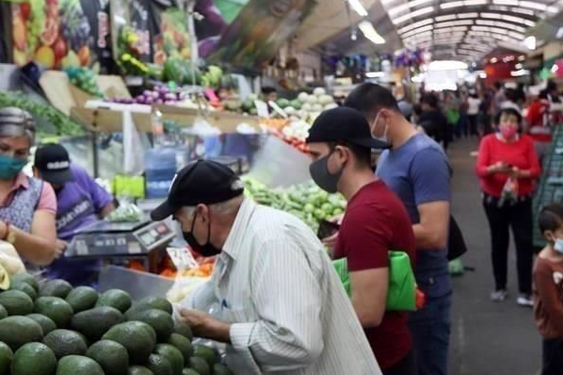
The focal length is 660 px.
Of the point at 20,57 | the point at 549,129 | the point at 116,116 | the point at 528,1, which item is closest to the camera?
the point at 116,116

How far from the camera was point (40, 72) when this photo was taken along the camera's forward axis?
7.30m

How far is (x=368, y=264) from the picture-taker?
7.03 ft

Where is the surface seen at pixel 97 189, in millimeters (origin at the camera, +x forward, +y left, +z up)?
(3863, 1101, -14)

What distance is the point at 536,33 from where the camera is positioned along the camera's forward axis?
2798cm

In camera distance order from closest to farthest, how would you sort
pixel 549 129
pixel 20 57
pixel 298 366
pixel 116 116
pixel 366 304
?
pixel 298 366 < pixel 366 304 < pixel 116 116 < pixel 20 57 < pixel 549 129

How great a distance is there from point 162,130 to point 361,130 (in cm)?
310

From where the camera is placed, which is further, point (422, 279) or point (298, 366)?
point (422, 279)

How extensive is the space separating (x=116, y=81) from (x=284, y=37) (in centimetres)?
707

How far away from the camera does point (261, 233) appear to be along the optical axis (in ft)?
5.81

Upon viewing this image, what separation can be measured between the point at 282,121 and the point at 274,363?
5.63 m

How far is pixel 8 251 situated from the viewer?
2.45 m

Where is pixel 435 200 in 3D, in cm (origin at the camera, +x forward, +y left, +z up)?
(274, -63, -5)

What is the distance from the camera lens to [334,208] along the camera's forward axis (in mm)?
4737

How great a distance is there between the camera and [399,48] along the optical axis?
121ft

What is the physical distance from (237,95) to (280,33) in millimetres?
4248

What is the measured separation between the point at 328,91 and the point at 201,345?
12.5 meters

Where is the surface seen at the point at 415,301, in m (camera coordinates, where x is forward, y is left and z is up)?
(2.30, -0.46, -0.40)

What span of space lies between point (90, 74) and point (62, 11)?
1024 mm

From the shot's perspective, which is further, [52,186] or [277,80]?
[277,80]

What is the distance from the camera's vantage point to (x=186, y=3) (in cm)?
1205

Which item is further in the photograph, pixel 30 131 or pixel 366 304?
pixel 30 131

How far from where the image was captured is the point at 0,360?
125 cm
